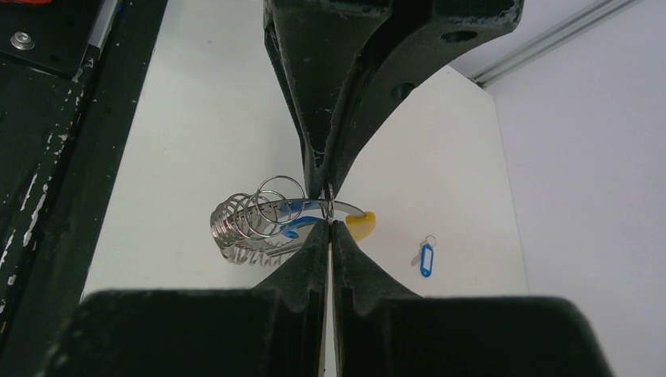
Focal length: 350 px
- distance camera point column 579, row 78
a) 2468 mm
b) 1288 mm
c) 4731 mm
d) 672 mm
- d
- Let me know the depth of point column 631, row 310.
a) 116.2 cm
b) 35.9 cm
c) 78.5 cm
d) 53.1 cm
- d
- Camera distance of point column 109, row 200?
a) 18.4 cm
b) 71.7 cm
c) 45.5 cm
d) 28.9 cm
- d
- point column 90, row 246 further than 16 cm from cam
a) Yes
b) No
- a
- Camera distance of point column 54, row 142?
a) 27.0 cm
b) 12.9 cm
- a
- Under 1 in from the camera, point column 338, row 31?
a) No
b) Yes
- a
